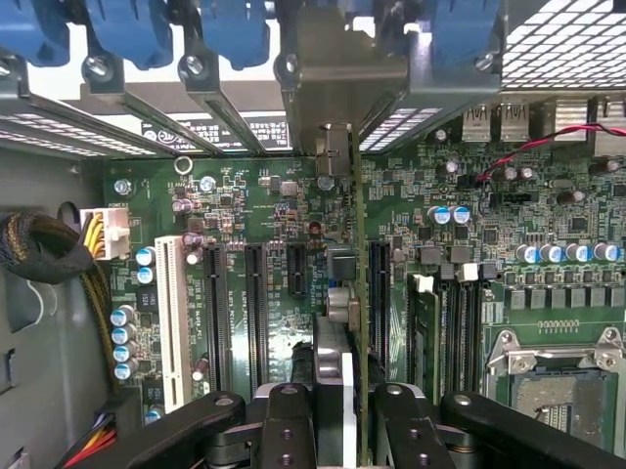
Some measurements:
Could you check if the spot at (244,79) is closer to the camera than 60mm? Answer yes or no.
no
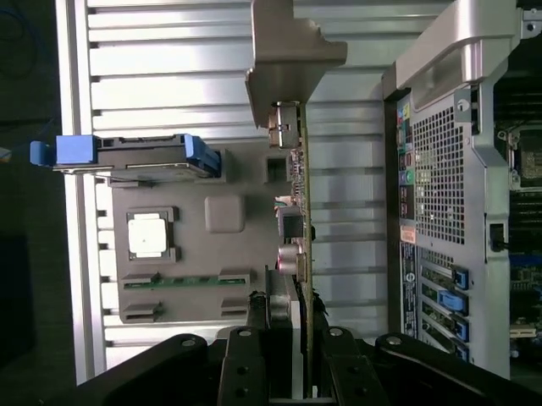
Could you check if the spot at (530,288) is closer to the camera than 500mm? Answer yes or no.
yes
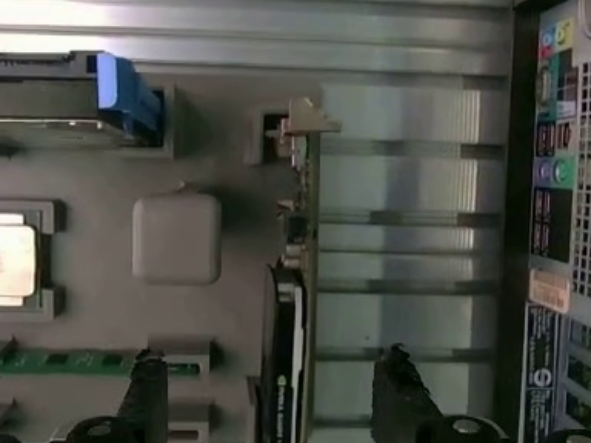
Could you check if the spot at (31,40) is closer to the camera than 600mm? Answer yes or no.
yes
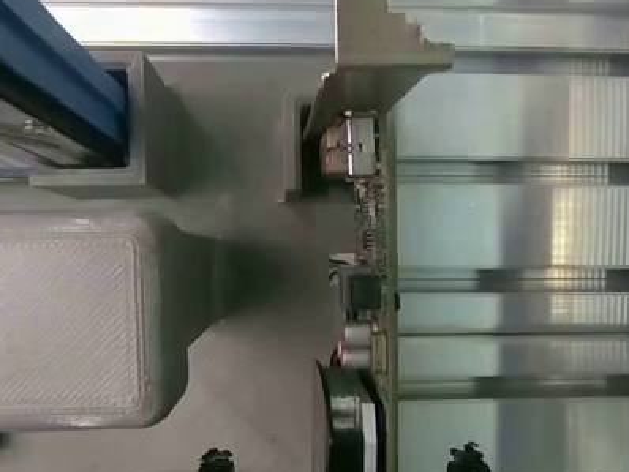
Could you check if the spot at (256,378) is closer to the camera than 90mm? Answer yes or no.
no
